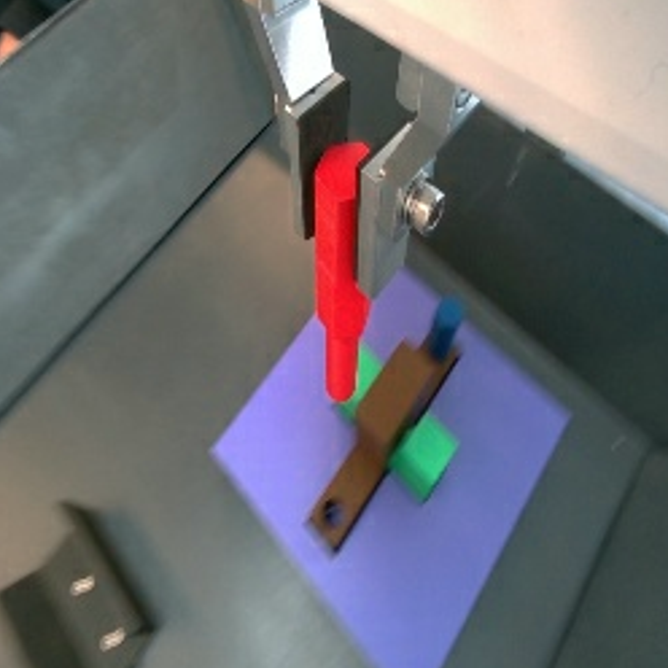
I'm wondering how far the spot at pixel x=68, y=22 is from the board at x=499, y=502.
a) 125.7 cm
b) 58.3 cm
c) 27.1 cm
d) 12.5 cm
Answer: b) 58.3 cm
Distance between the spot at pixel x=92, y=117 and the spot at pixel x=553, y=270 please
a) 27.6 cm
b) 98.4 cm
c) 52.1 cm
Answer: c) 52.1 cm
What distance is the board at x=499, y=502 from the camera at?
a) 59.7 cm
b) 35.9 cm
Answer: b) 35.9 cm
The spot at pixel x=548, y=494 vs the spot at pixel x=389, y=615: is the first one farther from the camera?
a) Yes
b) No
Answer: a) Yes
